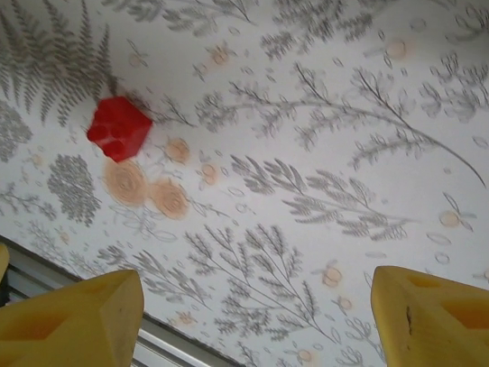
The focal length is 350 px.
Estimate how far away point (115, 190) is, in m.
0.271
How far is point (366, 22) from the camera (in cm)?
17.0
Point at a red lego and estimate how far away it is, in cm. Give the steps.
Location: (118, 126)
Endpoints: (94, 114), (144, 143)
Size in pixels = sqrt((144 - 94)^2 + (143 - 114)^2) = 58 px
True size: about 3.7 cm
Depth = focal length * true size / size in pixels = 350 * 3.7 / 58 = 22.3 cm
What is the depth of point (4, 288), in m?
0.371
